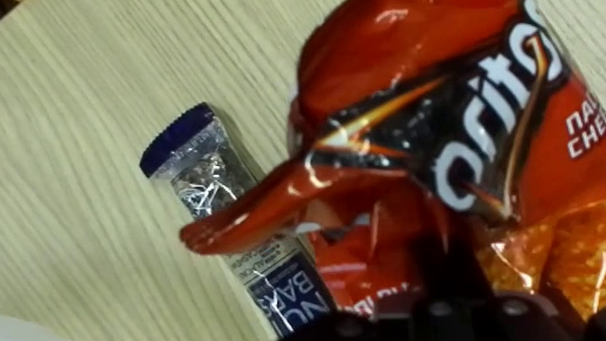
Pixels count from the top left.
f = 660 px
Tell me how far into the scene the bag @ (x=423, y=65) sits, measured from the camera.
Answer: 14 cm
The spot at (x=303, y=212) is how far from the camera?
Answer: 15 cm
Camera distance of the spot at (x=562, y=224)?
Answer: 15 cm
